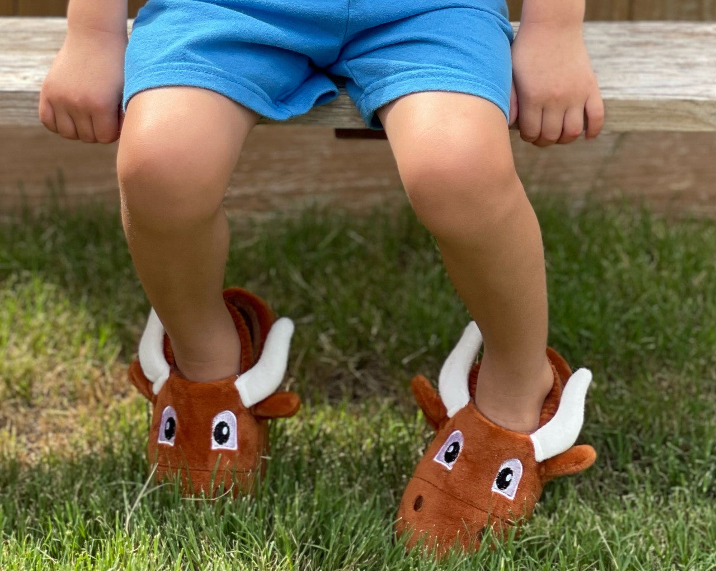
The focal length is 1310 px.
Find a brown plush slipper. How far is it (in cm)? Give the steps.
Pixel: (488, 455)
Edge pixels: (408, 545), (567, 365)
Size in pixels = sqrt((567 - 408)**2 + (545 - 365)**2) = 240 px
Physical size ~ 14.5 cm
Depth = focal length * physical size / size in pixels = 1310 * 14.5 / 240 = 79.1 cm
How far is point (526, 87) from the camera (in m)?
0.79
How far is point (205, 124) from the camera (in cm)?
73.1
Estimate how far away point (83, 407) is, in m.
0.95
